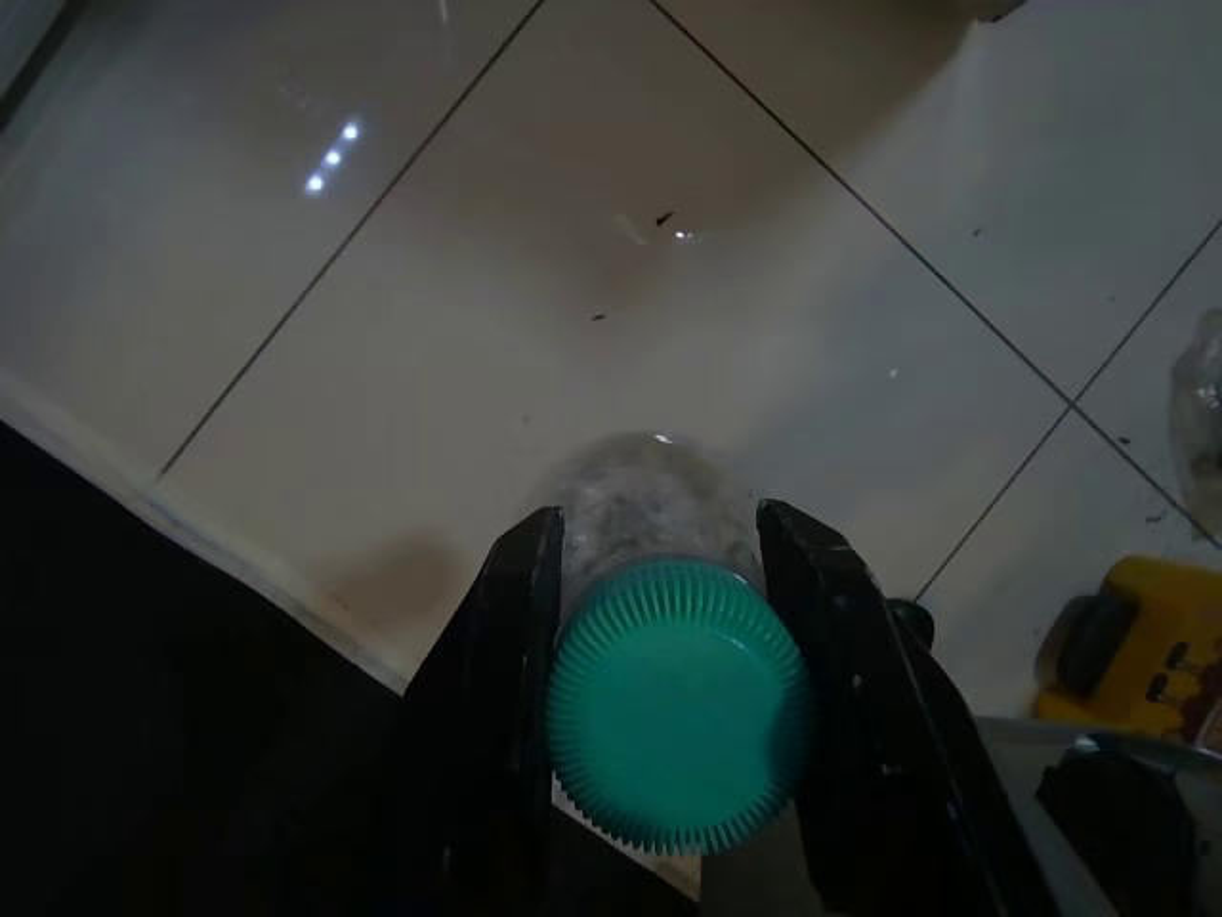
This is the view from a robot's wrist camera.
[request] How wide is the green ribbed cap at pixel (680, 688) where the fingers would close on it? Roughly is fine.
[reply] 26 mm
[request] Range to the plastic bag at pixel (1194, 425)?
A) 1067 mm B) 2133 mm C) 754 mm D) 1509 mm
[reply] C) 754 mm
[request] What's the spatial distance between the plastic bag at pixel (1194, 425) and the green ribbed cap at pixel (680, 688)?
A) 1511 mm B) 2583 mm C) 884 mm
[reply] C) 884 mm
